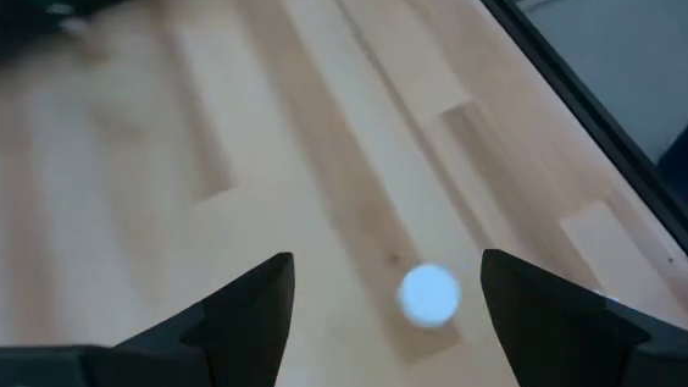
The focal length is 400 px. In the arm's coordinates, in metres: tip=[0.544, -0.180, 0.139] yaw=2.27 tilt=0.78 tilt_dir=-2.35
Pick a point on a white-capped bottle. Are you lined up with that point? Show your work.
White-capped bottle: at (428, 294)
Where the gripper would land if it went straight down: (389, 327)
Error right in the picture ~ 0.019 m
Error up in the picture ~ 0.007 m
Picture right, in the arm's axes = (cos(yaw), sin(yaw)) = (cos(2.27), sin(2.27)) = (-0.644, 0.765)
Picture up, in the arm's axes = (-sin(yaw), cos(yaw)) = (-0.765, -0.644)
Move = error right * picture right + error up * picture up = 0.019 * (-0.644, 0.765) + 0.007 * (-0.765, -0.644) = (-0.018, 0.010) m
Target = tip + move = (0.544, -0.180) + (-0.018, 0.010) = (0.526, -0.170) m
Distance to move = sqrt((-0.018)**2 + 0.010**2) = 0.021 m
Lined up (within 0.02 m)? 0.021 >= 0.02, so no
